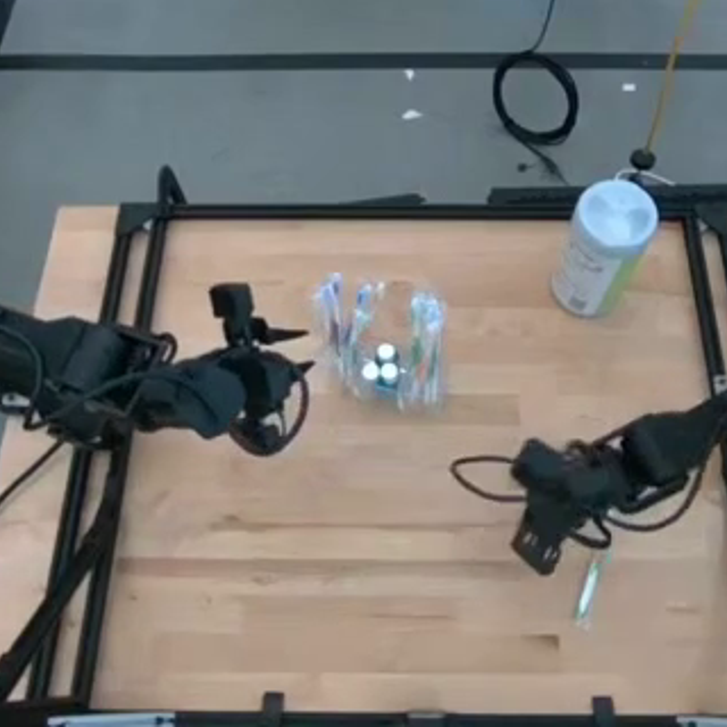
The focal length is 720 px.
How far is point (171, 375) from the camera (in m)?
0.604
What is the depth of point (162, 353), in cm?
65.5
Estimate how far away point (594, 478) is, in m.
0.709
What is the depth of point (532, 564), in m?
0.784
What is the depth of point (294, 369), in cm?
80.8
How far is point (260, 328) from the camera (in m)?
0.753
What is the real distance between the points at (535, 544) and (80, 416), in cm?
56.9
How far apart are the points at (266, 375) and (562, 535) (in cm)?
39.6
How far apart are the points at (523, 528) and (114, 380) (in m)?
0.455
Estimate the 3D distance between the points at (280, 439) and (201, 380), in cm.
16.6
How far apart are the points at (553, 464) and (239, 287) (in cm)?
40.3
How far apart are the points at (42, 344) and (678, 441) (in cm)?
60.3
